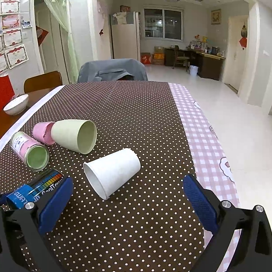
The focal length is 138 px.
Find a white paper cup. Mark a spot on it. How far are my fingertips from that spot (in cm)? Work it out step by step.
Where the fingertips would meet: pixel (129, 175), depth ~ 12.9 cm
White paper cup: pixel (114, 171), depth ~ 21.4 cm
Forward = object depth - fingertip depth = 21.4 - 12.9 = 8.5 cm
Right of the fingertips ~ -2.3 cm
Down from the fingertips ~ 1.8 cm
Distance = sqrt(forward**2 + right**2 + down**2) = sqrt(8.5**2 + (-2.3)**2 + 1.8**2) = 9.0 cm
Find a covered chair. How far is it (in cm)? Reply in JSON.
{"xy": [113, 71], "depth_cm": 89.6}
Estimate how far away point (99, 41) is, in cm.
205.9
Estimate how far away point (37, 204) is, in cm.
6.7
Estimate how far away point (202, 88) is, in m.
2.519
